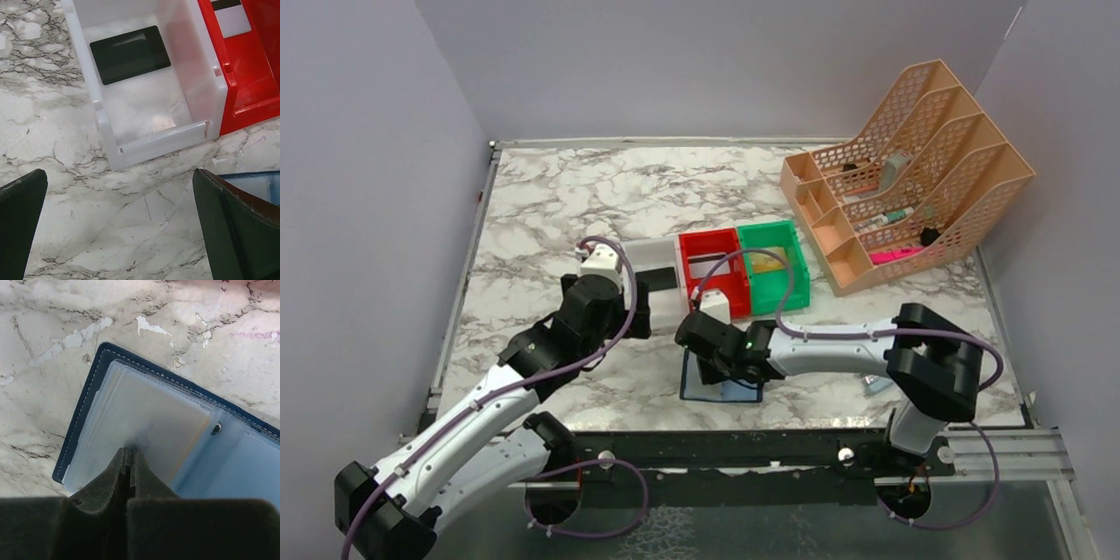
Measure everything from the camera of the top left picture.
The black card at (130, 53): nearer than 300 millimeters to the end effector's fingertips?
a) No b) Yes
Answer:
b
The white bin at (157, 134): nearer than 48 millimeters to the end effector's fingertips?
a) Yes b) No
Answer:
b
